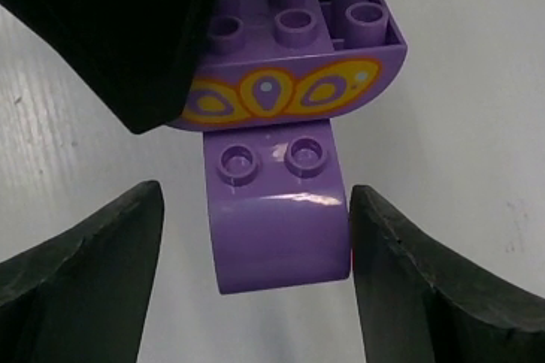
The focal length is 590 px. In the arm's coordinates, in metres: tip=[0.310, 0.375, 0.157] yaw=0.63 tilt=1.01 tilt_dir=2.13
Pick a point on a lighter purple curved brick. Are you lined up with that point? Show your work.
Lighter purple curved brick: at (278, 218)
Spot straight below the gripper: (254, 196)
Offset right in the image ≈ 0.004 m
Offset up in the image ≈ -0.005 m
Image right, in the arm's axes = (cos(yaw), sin(yaw)) = (cos(0.63), sin(0.63)) = (0.808, 0.589)
Image up, in the arm's axes = (-sin(yaw), cos(yaw)) = (-0.589, 0.808)
Move = offset right × image right + offset up × image up = 0.004 × (0.808, 0.589) + (-0.005) × (-0.589, 0.808) = (0.006, -0.002) m
New position = tip + move = (0.310, 0.375) + (0.006, -0.002) = (0.316, 0.373) m
Length of the move = √(0.006² + (-0.002)²) = 0.006 m
Lined up (within 0.02 m)? 0.006 < 0.02, so yes
